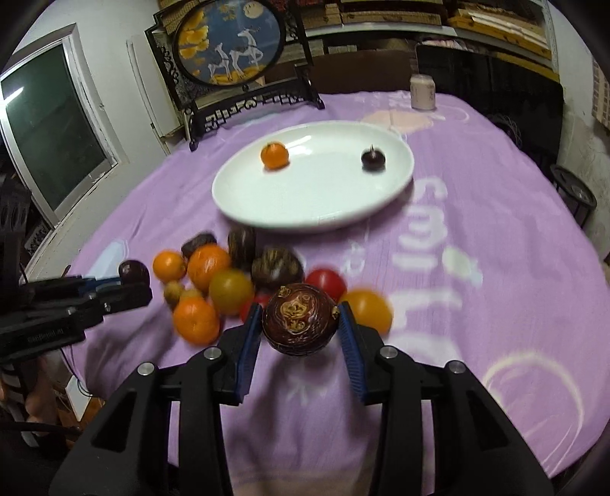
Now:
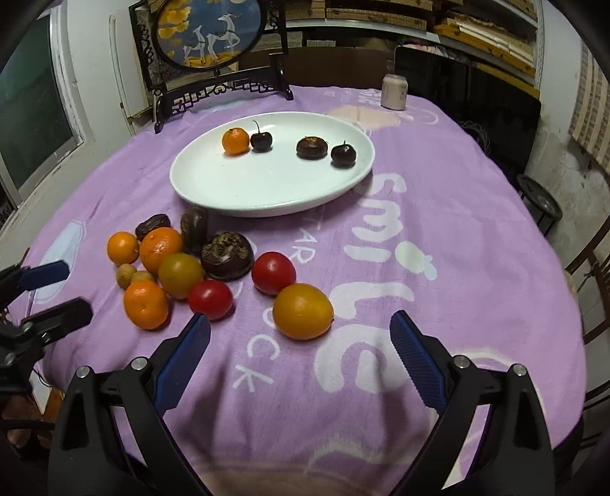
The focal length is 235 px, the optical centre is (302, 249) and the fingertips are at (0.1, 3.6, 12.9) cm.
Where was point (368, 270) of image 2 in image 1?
[417, 278]
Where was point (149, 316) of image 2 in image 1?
[200, 332]
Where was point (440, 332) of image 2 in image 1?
[489, 338]
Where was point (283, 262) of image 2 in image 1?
[334, 274]
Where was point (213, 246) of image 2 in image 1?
[263, 262]
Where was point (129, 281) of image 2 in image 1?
[177, 299]
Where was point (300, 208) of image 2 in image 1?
[347, 219]
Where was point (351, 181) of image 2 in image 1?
[395, 189]
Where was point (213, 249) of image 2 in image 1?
[263, 266]
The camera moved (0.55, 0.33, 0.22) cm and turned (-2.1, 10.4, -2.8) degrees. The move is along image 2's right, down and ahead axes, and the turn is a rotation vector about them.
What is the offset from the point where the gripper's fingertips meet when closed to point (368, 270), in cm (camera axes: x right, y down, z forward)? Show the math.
Same point in image 1: (417, 278)
Lens distortion: small
Corrected for the turn = (417, 278) rotated by (2.1, -10.4, 2.8) degrees = (366, 272)
Disparity in x = 366 - 368 = -2 px, too small to triangulate
Estimated depth: about 18.4 cm
Right of the camera = (x - centre x) * depth / focal length = (368 - 302) * 18.4 / 235 = 5.2 cm
Down from the camera = (y - centre y) * depth / focal length = (270 - 249) * 18.4 / 235 = 1.6 cm
From the fingertips = (right, down, depth) - fingertips = (5.2, 1.6, 18.4) - (0.1, 3.6, 12.9) = (5.1, -2.0, 5.5) cm
Between the fingers? no
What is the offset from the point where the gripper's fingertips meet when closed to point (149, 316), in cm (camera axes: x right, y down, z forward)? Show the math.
Same point in image 1: (200, 332)
Lens distortion: too large to triangulate
Estimated depth: about 14.1 cm
Right of the camera: about -11.2 cm
Down from the camera: about 4.9 cm
From the fingertips = (right, down, depth) - fingertips = (-11.2, 4.9, 14.1) - (0.1, 3.6, 12.9) = (-11.3, 1.3, 1.2) cm
Between the fingers? no
